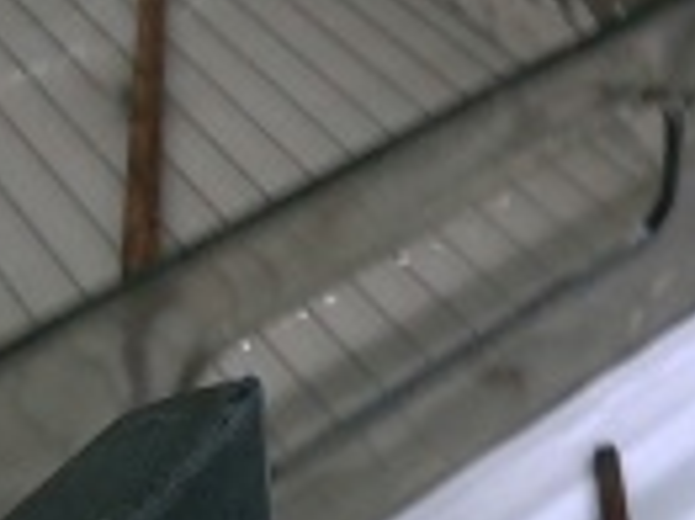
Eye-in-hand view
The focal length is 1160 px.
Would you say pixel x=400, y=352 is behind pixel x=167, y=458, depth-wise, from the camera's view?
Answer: Yes
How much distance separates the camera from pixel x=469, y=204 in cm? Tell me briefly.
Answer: I'd estimate 15.7 cm.
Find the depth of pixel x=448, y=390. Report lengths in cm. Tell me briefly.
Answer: Its depth is about 18.1 cm.
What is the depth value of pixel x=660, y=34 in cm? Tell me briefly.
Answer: It's 16.0 cm away.
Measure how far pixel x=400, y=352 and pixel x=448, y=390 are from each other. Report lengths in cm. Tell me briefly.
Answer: Estimated: 3.8 cm.
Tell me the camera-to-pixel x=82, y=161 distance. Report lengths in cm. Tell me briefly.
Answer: The depth is 27.1 cm.
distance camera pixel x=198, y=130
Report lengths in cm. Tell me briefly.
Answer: Estimated at 27.2 cm.
